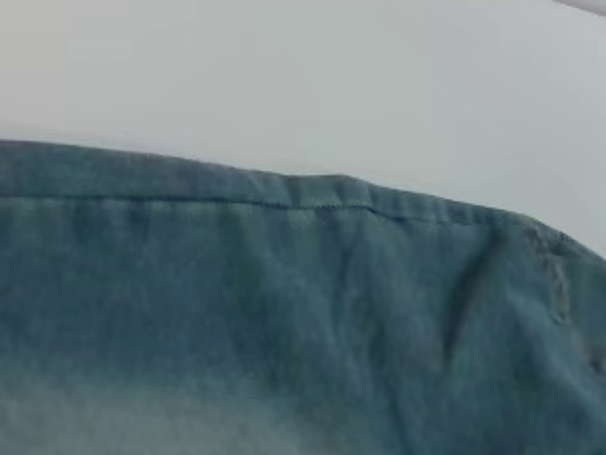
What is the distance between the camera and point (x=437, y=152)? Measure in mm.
It's 516 mm away.
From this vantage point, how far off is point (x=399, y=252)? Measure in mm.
450 mm or so.
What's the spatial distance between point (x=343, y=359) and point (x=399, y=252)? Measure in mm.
Somewhere around 65 mm.
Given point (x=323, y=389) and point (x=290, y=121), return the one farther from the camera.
My answer is point (x=290, y=121).
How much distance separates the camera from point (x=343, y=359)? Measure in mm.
About 399 mm.
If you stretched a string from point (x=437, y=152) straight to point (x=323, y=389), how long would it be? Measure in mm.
roughly 163 mm
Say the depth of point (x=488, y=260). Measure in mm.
Estimated at 486 mm.
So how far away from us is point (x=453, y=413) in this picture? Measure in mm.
Approximately 427 mm.
